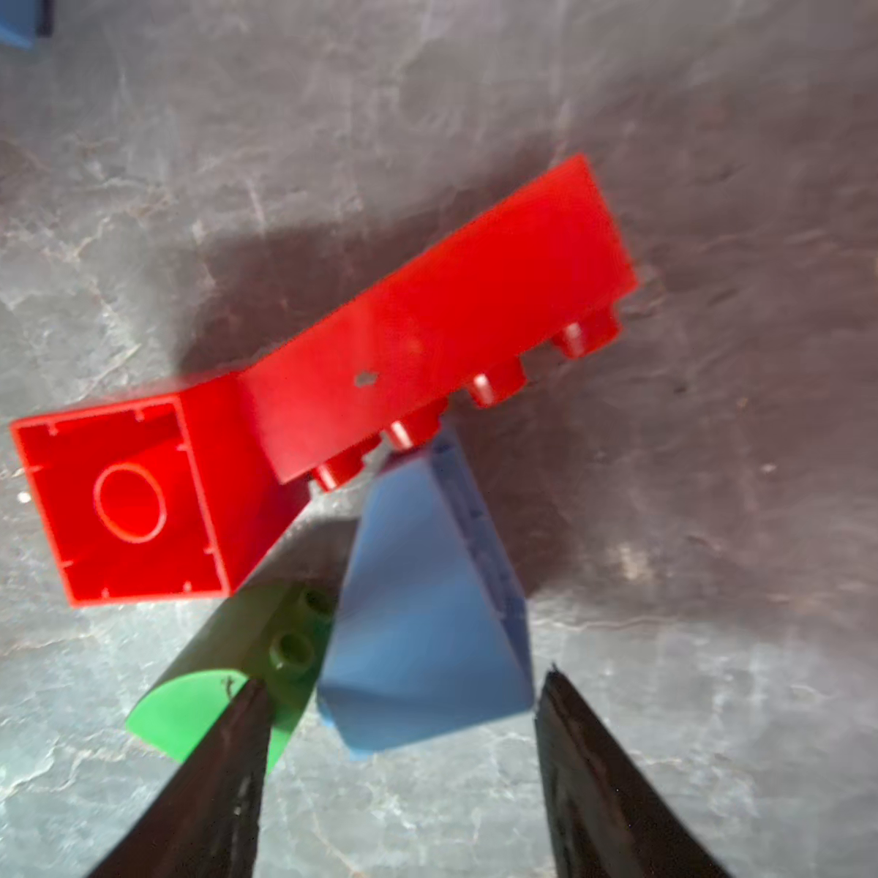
How should the TCP move vertically in its camera image, up or down, to point straight at the blue lego seen at [425, 672]?
Answer: Up
How far do the fingertips need to slide left or right to match up with the blue lego seen at [425, 672]?
Answer: Right 0.6 cm
